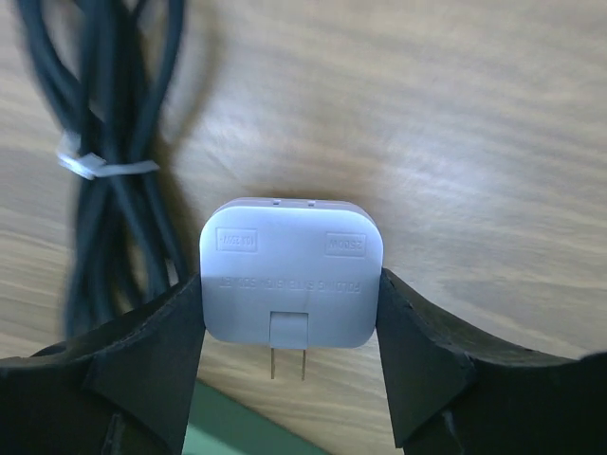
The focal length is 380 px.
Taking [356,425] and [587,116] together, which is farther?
[356,425]

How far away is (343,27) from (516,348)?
0.445 ft

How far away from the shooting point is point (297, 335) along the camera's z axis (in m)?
0.136

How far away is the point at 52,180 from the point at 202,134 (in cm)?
7.3

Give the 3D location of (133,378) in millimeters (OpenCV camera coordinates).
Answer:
(-37, 32, 79)

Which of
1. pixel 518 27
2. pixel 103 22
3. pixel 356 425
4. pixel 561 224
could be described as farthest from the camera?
pixel 356 425

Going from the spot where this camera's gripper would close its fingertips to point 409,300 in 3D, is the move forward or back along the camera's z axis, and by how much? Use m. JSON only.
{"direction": "back", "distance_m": 0.041}

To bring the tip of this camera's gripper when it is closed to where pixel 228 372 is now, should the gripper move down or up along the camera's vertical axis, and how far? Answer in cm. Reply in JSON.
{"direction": "down", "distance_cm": 5.4}

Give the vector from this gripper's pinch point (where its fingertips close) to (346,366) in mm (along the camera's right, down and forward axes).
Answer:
(27, 51, 44)

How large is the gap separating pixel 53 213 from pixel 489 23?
21.0 cm

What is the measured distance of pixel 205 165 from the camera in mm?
168

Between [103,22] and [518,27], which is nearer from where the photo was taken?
[103,22]

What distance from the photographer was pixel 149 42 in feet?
0.508

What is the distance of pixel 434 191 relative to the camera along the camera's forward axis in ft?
0.559

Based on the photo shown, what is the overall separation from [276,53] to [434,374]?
0.136 m

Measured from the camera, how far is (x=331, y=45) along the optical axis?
0.509 ft

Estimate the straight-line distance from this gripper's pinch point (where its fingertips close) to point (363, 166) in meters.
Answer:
0.060

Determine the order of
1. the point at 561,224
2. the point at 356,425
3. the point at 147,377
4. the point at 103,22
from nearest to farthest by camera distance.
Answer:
the point at 147,377
the point at 103,22
the point at 561,224
the point at 356,425

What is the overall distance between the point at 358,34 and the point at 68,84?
114 millimetres

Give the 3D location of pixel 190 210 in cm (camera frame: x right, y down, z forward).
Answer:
(-5.3, -0.9, 17.3)

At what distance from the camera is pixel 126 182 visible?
0.145 metres

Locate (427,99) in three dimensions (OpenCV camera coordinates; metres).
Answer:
(0.052, -0.057, 0.160)

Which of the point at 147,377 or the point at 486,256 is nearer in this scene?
the point at 147,377

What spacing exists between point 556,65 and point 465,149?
1.95 inches

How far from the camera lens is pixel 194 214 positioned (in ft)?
0.568

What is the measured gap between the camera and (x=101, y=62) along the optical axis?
13.5 cm

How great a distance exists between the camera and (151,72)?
0.515ft
